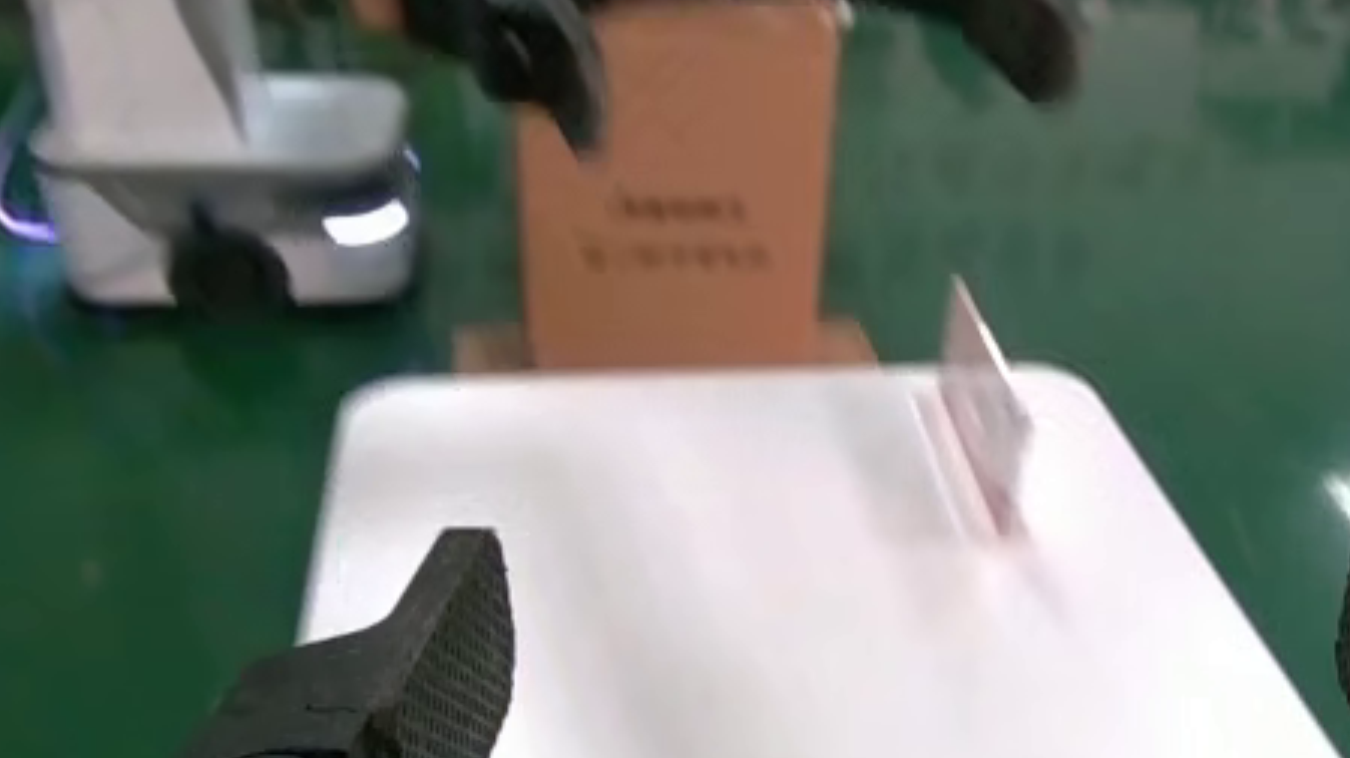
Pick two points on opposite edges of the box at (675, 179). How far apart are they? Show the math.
Real size ≈ 37.0 cm
Edges: (519, 183), (828, 177)
Apparent size = sqrt((828 - 519)^2 + (183 - 177)^2) = 309 px
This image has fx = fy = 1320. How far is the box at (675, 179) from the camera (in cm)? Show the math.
Distance = focal length * real size / apparent size = 1320 * 37.0 / 309 = 158.1 cm
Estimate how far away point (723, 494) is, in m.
0.89
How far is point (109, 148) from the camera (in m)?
2.26
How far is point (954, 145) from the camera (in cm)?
350.2
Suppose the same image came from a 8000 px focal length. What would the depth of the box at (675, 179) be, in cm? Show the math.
Distance = focal length * real size / apparent size = 8000 * 37.0 / 309 = 957.9 cm
